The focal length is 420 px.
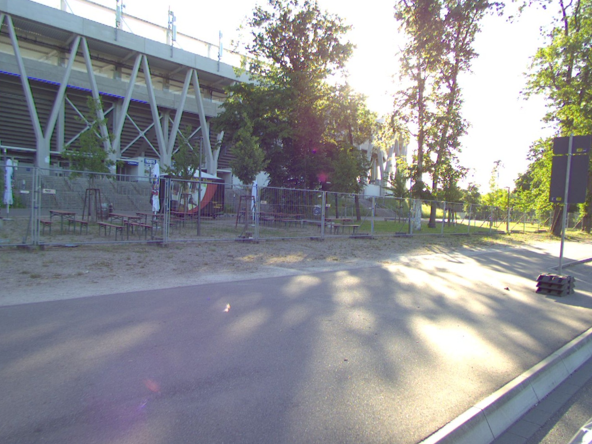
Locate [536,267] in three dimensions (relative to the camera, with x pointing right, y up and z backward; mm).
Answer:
(6768, -1245, -12437)

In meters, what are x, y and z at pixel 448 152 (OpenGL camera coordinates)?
(10.98, 4.83, -31.25)

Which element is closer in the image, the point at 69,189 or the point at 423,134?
the point at 423,134

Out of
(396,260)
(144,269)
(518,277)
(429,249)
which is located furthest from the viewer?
(429,249)

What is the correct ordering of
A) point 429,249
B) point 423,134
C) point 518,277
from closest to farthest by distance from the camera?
1. point 518,277
2. point 429,249
3. point 423,134

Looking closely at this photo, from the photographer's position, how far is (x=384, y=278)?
28.5 feet

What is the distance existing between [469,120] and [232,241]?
79.8ft

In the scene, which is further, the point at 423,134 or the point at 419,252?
the point at 423,134

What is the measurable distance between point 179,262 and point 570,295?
768 centimetres

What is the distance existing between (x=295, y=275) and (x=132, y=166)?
54246 mm

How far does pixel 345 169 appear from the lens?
29.6 meters

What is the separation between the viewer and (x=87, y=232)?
14.6m

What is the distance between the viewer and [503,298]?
7.35 metres

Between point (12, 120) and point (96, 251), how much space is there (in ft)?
199

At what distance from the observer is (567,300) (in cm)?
754

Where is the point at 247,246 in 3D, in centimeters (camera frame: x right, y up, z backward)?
(-152, -74, -1294)

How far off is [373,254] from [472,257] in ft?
11.2

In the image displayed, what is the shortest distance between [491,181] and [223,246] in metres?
47.7

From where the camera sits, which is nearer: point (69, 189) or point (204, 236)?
point (204, 236)

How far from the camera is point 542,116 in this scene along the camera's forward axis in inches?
1335

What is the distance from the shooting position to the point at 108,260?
28.5ft

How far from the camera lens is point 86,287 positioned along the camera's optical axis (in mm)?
6238

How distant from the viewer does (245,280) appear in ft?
25.2
